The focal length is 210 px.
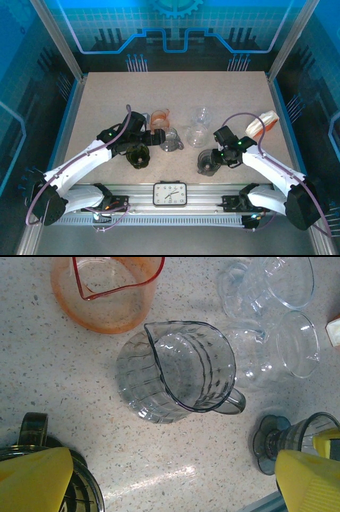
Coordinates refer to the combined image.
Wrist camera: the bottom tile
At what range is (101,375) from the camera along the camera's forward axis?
22.7 cm

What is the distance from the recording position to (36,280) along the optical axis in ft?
0.68

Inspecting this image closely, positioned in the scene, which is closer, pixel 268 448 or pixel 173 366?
pixel 173 366

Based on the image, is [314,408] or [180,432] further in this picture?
[314,408]

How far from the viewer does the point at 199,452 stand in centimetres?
27.5

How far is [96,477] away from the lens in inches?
8.56

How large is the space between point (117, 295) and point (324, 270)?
462mm

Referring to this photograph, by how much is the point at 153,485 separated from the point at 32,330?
8.36 inches

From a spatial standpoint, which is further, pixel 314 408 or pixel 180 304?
pixel 314 408

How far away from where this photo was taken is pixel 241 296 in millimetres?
322

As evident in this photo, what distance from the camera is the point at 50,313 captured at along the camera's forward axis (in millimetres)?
210

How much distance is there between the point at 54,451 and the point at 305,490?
0.317ft

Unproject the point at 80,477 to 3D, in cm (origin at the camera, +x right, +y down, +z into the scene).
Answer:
(-6.2, 6.5, 14.2)

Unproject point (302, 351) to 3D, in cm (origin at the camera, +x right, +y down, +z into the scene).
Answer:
(16.1, -4.0, 24.9)

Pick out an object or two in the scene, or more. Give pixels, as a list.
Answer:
- clear pitcher (180, 371)

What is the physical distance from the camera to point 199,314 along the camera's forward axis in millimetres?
290

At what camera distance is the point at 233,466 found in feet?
0.98

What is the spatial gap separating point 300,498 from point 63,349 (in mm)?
223
